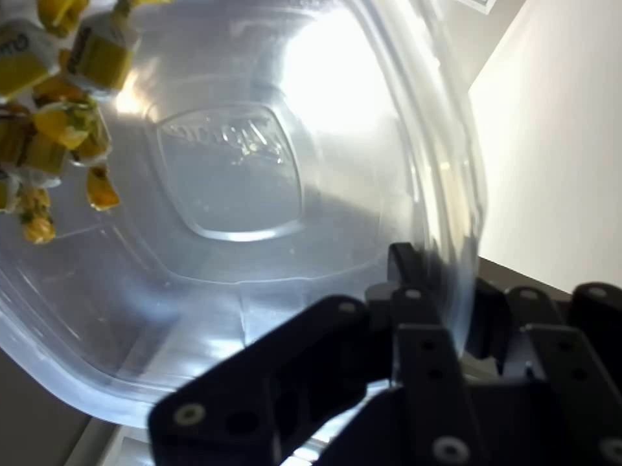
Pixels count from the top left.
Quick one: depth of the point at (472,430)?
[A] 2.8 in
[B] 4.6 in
A

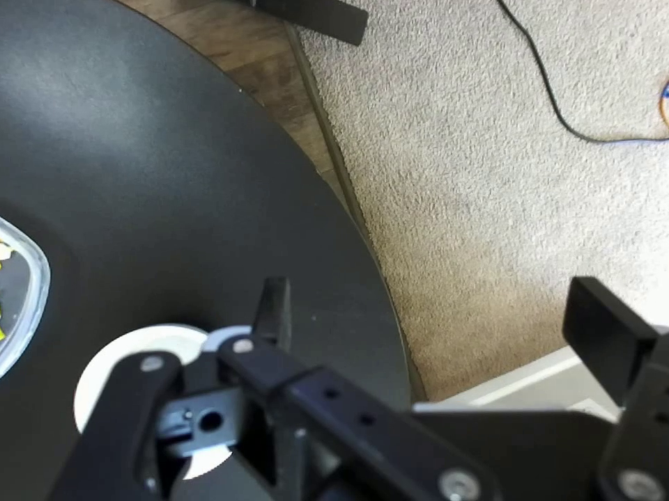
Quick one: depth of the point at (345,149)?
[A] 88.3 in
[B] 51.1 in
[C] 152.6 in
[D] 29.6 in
B

